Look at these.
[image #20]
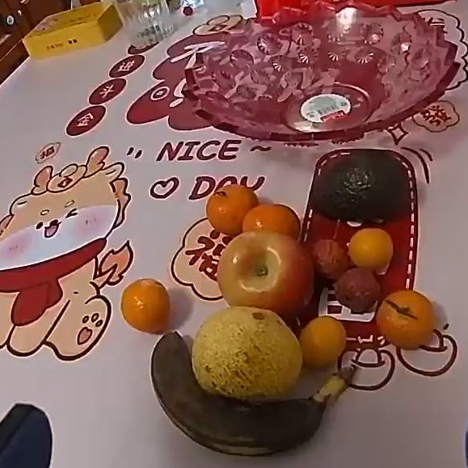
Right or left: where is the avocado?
right

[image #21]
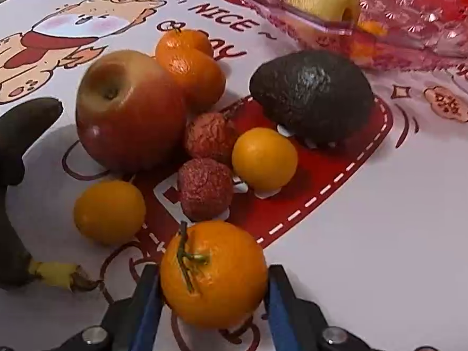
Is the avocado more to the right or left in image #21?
right

